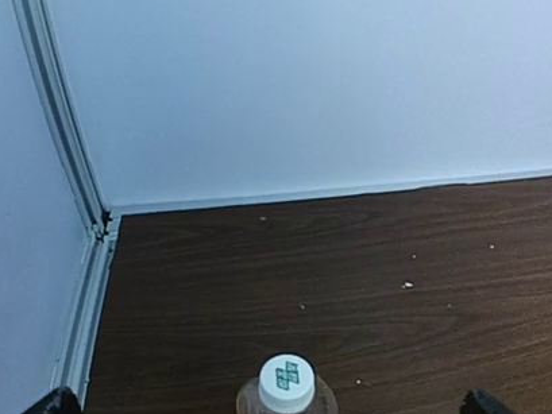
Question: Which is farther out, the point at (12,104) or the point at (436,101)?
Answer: the point at (436,101)

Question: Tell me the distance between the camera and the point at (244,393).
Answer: 262mm

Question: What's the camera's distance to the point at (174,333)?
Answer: 473mm

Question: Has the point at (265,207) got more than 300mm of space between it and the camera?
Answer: yes

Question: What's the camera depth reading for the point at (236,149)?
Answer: 613mm

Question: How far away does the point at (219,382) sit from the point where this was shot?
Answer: 427mm

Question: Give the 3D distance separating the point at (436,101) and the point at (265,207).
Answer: 282mm

